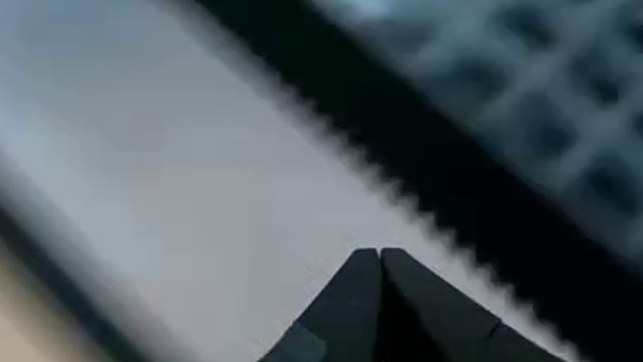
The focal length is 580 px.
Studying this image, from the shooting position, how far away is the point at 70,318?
22.0 cm

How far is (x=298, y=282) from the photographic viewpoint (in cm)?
18.8

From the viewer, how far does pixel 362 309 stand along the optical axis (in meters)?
0.08

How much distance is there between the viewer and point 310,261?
191mm

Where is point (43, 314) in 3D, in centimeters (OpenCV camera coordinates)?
(-10.8, 5.2, 22.7)

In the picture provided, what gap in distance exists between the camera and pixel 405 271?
0.09 metres

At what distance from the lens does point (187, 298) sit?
202mm

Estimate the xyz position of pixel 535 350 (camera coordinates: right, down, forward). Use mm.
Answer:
(25, 20, 67)

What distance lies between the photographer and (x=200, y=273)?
20.5 centimetres

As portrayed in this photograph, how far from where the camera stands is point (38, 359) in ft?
0.71

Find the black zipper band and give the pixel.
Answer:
[351,122]

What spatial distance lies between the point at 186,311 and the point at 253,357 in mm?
33

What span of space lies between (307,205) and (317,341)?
133 mm
